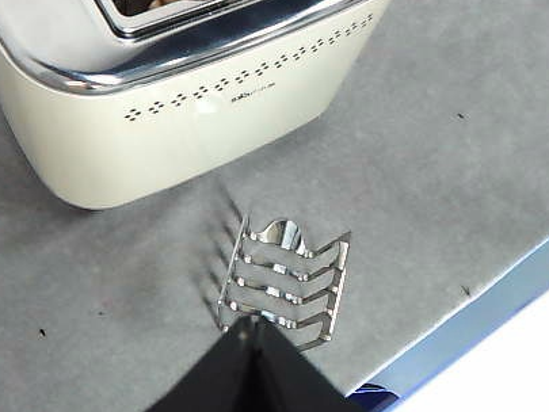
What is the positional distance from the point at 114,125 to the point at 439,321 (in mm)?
296

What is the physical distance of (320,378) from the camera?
99mm

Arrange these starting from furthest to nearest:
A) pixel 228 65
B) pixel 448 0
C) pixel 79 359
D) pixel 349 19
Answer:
pixel 448 0, pixel 79 359, pixel 349 19, pixel 228 65

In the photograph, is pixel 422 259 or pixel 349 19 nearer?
pixel 349 19

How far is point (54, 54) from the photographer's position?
0.287m

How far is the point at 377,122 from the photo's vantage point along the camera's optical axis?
0.538 m

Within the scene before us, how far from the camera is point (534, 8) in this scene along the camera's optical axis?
2.083 ft

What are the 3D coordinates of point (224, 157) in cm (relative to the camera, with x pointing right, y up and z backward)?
(-3.7, 3.6, -45.4)

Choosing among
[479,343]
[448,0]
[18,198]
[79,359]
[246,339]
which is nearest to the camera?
[246,339]

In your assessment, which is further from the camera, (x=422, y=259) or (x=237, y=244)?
(x=422, y=259)

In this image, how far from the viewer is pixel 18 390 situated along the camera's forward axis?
39.2 cm

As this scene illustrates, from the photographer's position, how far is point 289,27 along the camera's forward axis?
330 millimetres

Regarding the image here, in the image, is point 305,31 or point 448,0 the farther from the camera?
point 448,0

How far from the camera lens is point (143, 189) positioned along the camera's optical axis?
42.6 cm

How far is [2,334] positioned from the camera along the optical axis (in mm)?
403

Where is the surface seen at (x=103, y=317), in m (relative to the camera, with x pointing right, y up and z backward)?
(-0.118, -0.077, -0.422)

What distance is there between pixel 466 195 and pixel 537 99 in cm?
13.7

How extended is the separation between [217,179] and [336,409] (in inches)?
15.73

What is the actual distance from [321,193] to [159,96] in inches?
8.32

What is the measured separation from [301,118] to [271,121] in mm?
43

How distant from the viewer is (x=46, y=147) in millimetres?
361

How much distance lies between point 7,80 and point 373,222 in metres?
0.293

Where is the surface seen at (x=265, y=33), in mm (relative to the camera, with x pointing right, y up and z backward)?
(-5, 91, -323)
